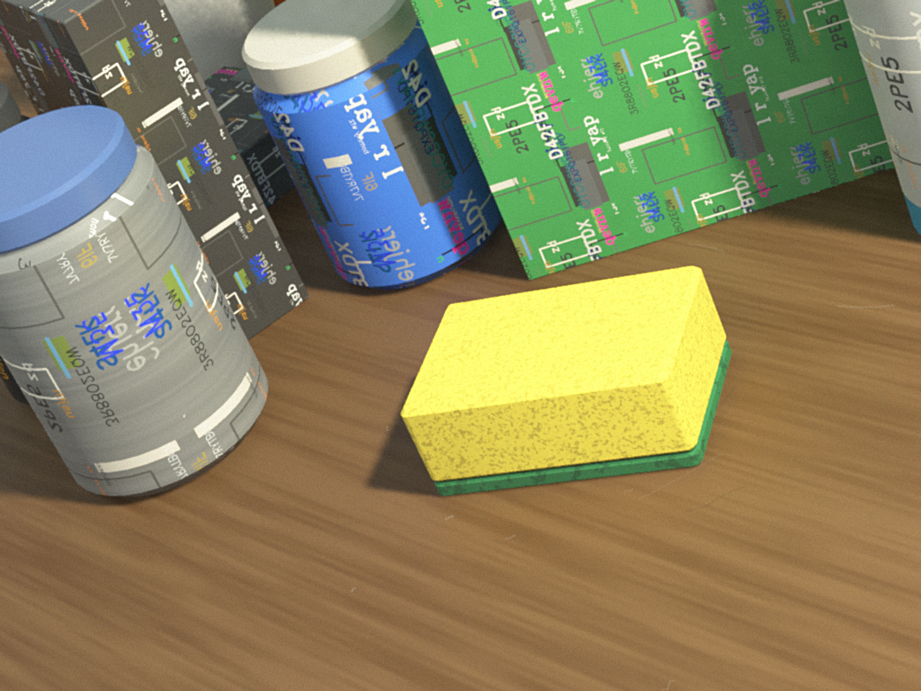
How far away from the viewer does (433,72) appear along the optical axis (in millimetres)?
853

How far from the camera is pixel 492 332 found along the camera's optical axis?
0.761m

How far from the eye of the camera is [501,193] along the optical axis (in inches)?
32.85

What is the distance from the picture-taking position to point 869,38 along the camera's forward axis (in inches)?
28.89

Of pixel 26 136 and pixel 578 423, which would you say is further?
pixel 26 136

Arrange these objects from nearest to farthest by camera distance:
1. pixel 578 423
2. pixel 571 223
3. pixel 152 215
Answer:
pixel 578 423, pixel 152 215, pixel 571 223

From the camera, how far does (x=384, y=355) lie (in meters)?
0.851

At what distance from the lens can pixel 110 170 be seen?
776 mm

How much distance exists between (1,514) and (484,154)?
0.236 meters

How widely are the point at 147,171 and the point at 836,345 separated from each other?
9.93 inches

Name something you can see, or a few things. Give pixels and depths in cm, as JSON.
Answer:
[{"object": "sponge", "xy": [570, 383], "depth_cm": 71.8}]

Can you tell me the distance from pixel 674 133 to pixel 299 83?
143 mm

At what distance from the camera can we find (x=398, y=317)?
0.871 metres

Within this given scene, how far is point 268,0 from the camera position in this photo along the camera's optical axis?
1085 mm

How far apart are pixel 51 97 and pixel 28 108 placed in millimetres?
312

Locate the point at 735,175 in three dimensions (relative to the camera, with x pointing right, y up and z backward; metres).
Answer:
(0.103, 0.064, -0.828)

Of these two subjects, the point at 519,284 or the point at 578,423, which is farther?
the point at 519,284

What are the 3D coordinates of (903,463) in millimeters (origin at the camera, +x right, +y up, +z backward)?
(138, -37, -685)
